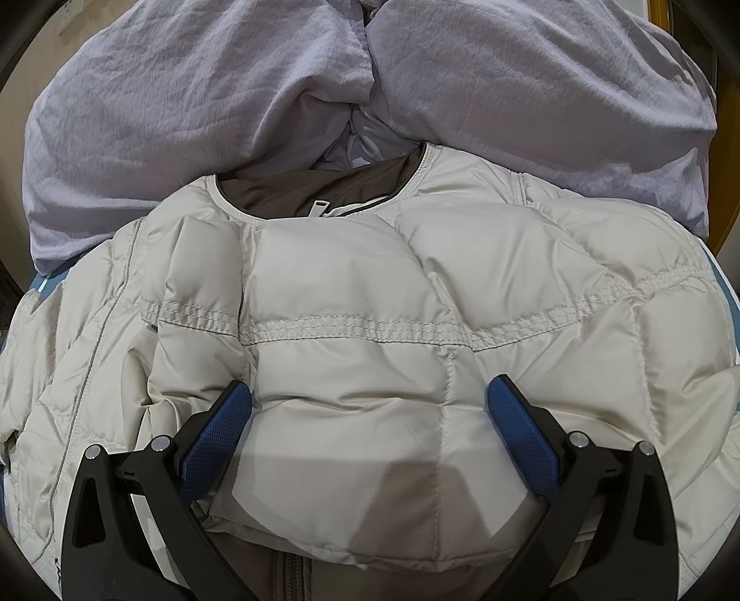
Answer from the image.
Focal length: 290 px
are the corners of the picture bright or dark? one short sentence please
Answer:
the corners are dark, especially at the very edges of the frame.
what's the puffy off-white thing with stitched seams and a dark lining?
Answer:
a quilted puffer jacket
Give me the depth of the spot seen at (185, 116). Use a full sentence.
Answer:
From where the picture was taken, the spot seen at (185, 116) is about 7.0 inches away.
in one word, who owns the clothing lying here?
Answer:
unknown
Depth reading at the cream puffer jacket seen at (370, 324)? Use a full sentence.
Answer:
Looking through the camera, the cream puffer jacket seen at (370, 324) is about 4.2 inches away.
